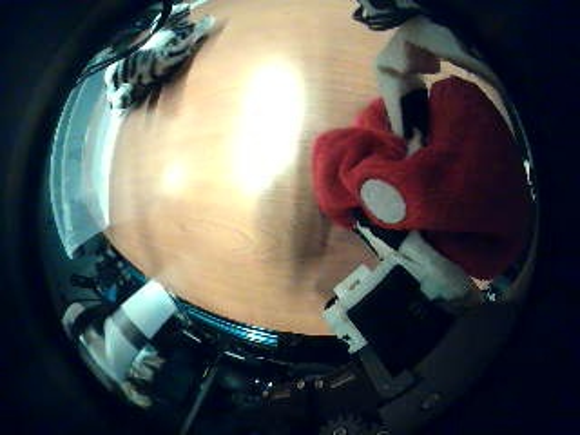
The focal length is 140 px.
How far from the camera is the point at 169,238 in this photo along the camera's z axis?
124 mm

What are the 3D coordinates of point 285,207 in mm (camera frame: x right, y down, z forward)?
(-1, -4, 95)

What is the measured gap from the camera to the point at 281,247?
0.105 m

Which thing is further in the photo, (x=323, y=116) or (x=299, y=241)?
(x=299, y=241)

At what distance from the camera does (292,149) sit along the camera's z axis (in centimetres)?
8.3

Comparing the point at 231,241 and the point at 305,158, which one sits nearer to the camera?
the point at 305,158

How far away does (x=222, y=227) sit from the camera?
107mm

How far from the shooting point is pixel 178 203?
10.8 centimetres

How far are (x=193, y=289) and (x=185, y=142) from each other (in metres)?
0.175

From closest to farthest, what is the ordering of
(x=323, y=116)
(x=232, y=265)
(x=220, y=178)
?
(x=323, y=116) → (x=220, y=178) → (x=232, y=265)

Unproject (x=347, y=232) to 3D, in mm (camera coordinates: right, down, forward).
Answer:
(44, 14, 94)

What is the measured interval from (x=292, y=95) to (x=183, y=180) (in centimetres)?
11.1

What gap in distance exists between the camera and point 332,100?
0.230 feet

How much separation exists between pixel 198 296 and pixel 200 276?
1.89 inches

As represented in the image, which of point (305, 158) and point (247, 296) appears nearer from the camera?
point (305, 158)

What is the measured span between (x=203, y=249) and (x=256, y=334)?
233 mm

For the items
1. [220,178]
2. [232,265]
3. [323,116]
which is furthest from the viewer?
[232,265]

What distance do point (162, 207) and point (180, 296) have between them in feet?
0.499

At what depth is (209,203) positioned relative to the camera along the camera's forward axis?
103mm

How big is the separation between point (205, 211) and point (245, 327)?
0.251 meters

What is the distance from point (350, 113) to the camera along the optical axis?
2.80 inches

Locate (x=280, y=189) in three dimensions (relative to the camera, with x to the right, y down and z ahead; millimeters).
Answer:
(-5, -16, 92)

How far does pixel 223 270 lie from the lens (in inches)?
4.80
